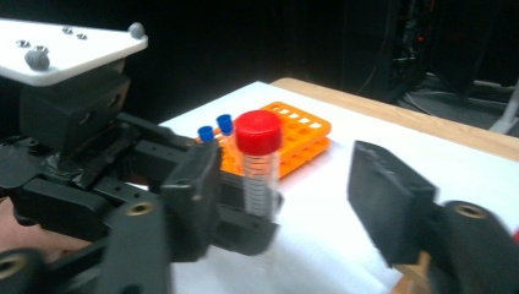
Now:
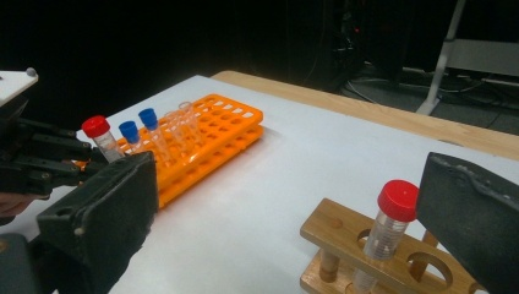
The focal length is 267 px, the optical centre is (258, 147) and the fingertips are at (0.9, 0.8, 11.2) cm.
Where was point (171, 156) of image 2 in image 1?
[240, 162]
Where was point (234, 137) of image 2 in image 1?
[301, 148]
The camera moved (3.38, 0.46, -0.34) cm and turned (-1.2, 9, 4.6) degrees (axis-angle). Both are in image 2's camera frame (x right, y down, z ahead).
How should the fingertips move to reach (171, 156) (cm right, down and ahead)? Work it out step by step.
Same point in image 1: (240, 162)
Lens distortion: small
Without the rotation = (240, 162) rotated by (1.2, -9, -4.6) degrees = (198, 160)
Disparity in x = 198 − 171 = 27 px
Pixels from centre = 198 − 258 = -60 px
Depth = (focal length × move right − pixels from centre × move ahead) / disparity = (267 × 3.38 − (-60) × (-0.34)) / 27 = (902.46 − 20.4) / 27 = 882.06 / 27 = 32.7 cm
Right of the camera = (x − centre x) × depth / focal length = (171 − 258) × 32.7 / 267 = -10.7 cm
Down from the camera = (y − centre y) × depth / focal length = (156 − 147) × 32.7 / 267 = 1.1 cm
Offset = (right, down, depth) − fingertips = (-10.7, 1.1, 32.7) − (0.9, 0.8, 11.2) = (-11.6, 0.3, 21.5) cm
If I closed now, would that point be between the fingertips? no
